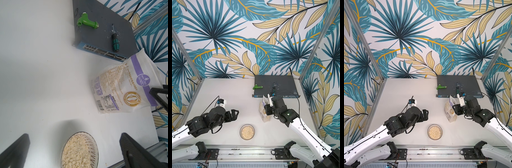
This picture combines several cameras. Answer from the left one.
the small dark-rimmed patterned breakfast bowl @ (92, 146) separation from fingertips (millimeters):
226
